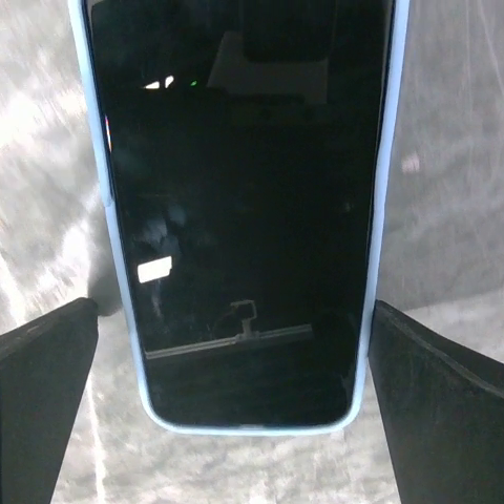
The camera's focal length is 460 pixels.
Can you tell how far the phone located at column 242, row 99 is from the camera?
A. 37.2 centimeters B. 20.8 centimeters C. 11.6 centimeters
C. 11.6 centimeters
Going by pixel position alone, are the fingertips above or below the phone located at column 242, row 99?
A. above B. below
B. below
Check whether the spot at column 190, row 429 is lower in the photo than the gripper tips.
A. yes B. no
A. yes
